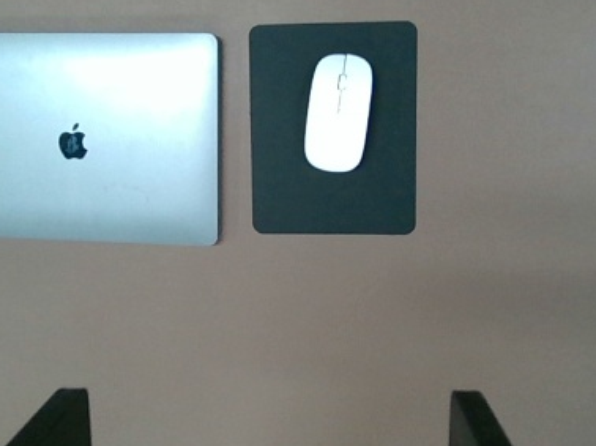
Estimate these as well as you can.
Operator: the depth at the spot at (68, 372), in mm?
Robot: about 674 millimetres
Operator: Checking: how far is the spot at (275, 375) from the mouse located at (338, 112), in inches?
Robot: about 11 inches
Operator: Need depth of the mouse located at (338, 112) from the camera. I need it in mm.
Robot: about 587 millimetres
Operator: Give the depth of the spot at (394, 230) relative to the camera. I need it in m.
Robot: about 0.61 metres
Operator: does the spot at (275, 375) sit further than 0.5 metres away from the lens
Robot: yep
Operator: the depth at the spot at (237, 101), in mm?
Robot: about 606 millimetres
